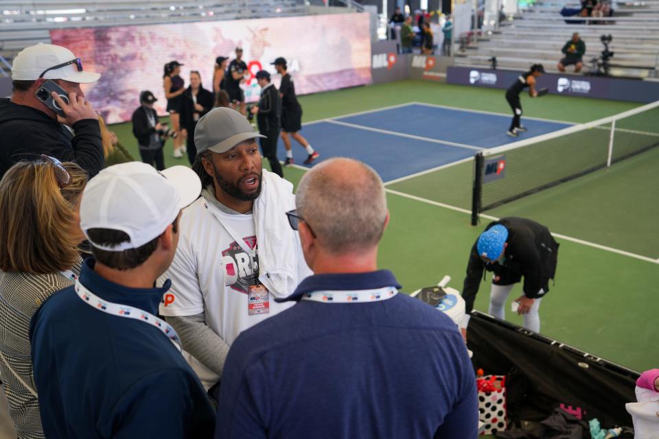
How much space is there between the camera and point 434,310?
2.10 metres

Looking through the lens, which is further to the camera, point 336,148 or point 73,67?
point 336,148

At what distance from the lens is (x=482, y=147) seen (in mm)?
14398

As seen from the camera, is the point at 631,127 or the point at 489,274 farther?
the point at 631,127

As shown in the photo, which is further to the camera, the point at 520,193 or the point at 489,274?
the point at 520,193

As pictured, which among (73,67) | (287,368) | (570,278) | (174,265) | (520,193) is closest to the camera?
(287,368)

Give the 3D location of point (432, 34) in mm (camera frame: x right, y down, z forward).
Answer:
(4592, -8223, 27953)

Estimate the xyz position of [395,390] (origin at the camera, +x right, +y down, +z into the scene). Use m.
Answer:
(0.21, 0.54, 1.96)

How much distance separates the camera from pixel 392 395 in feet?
6.46

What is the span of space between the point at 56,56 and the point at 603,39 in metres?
21.1

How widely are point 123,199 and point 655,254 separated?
8.31m

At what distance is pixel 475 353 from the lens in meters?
5.67

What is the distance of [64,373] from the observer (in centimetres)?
211

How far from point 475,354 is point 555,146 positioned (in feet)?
25.4

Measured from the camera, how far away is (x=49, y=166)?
291 cm

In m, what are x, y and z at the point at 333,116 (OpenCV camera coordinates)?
(0.13, -3.04, 18.62)

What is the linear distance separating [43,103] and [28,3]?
17589 millimetres

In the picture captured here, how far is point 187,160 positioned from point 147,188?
488 inches

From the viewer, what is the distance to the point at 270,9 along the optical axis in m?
24.3

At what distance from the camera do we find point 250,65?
2116 cm

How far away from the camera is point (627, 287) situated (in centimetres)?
770

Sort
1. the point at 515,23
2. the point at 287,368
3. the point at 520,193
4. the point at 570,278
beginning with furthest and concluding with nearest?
the point at 515,23 > the point at 520,193 > the point at 570,278 > the point at 287,368

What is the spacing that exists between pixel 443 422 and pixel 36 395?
6.67 feet
